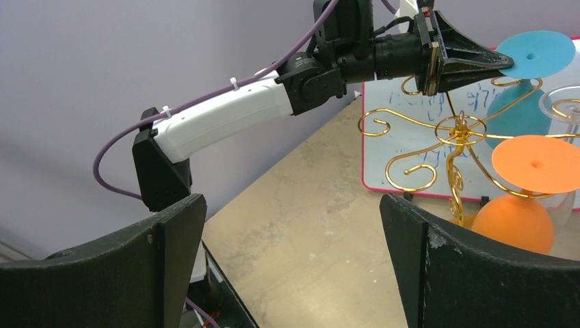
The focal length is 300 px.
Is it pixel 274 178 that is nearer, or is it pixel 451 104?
pixel 451 104

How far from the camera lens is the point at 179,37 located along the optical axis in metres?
0.68

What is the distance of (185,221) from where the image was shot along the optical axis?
0.12 meters

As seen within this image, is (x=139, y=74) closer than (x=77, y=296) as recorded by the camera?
No

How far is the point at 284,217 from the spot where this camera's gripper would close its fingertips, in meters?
0.65

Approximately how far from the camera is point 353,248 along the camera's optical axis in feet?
2.15

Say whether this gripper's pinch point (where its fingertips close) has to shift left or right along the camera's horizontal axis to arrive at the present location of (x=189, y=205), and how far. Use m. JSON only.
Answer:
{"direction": "left", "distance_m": 0.044}

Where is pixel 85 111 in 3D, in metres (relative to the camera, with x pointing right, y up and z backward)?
(-0.449, 0.124, -0.628)

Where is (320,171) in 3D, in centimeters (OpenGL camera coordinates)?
(7.2, -0.6, -86.0)

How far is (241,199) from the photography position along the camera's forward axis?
35.36 inches

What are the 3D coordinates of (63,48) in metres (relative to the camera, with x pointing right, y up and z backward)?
(-0.450, 0.234, -0.568)

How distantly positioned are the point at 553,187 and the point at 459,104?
387mm

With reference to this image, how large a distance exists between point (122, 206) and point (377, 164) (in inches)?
25.58

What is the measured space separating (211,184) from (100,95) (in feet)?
1.21

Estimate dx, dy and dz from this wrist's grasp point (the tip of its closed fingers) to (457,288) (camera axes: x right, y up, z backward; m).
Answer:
(0.046, -0.018, 0.069)

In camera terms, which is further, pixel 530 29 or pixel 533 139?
pixel 530 29

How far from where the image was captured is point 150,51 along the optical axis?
65.9 cm

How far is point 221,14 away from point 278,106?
46.8 centimetres

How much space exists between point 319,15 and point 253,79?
11.4 centimetres

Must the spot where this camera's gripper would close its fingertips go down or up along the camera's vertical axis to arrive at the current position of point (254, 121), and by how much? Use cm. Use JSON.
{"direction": "up", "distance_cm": 7.8}

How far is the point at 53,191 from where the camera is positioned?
649 mm

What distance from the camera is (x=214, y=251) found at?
0.79 metres

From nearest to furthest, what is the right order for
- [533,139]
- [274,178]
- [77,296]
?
[77,296], [533,139], [274,178]

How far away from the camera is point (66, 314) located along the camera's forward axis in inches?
2.42

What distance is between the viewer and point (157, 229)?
0.323ft

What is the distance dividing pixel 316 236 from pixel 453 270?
2.116 ft

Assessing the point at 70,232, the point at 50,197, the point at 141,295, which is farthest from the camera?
the point at 70,232
